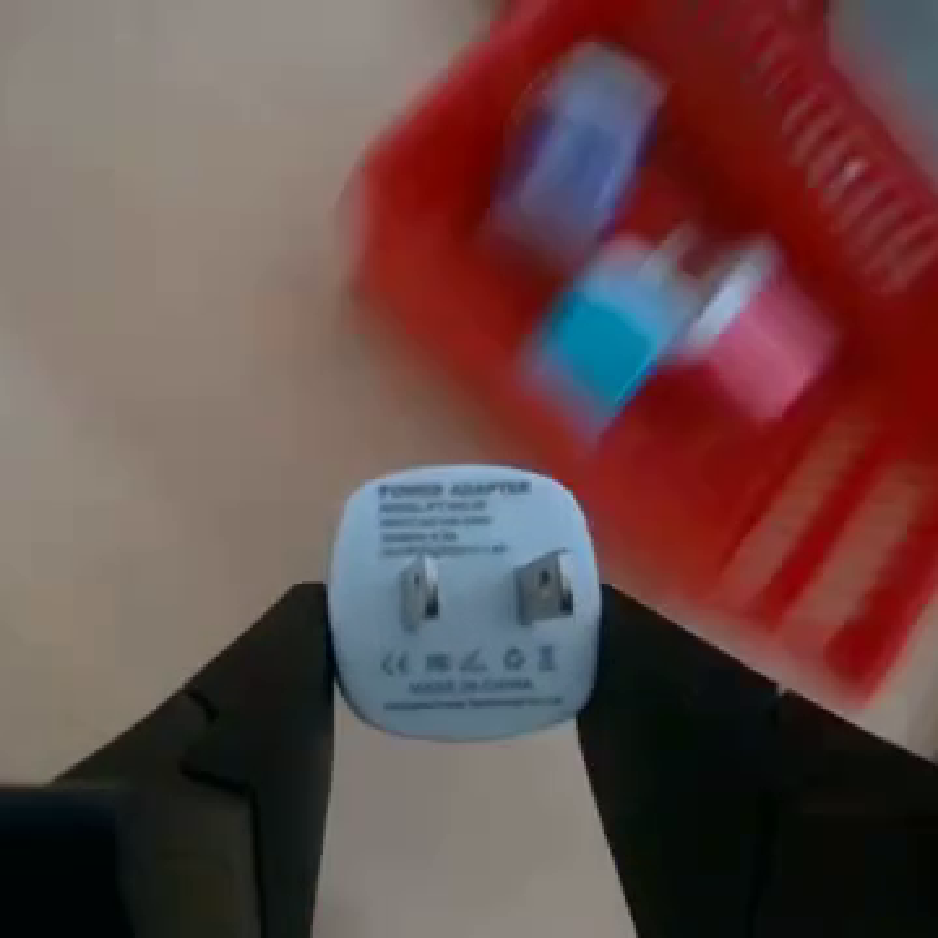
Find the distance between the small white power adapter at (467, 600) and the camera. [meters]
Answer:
0.091 m.
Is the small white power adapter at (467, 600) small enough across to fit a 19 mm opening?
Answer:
No
